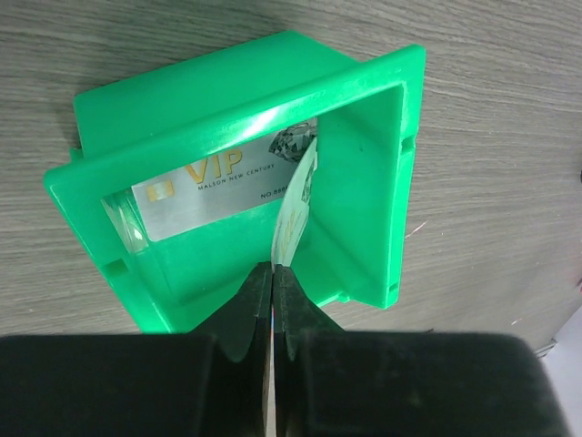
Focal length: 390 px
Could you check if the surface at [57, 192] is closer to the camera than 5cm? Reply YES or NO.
NO
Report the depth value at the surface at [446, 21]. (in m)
0.227m
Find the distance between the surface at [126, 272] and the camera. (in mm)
120mm
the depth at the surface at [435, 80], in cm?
24.9cm
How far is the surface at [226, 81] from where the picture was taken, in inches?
5.6in
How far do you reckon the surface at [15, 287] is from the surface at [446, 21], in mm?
273mm
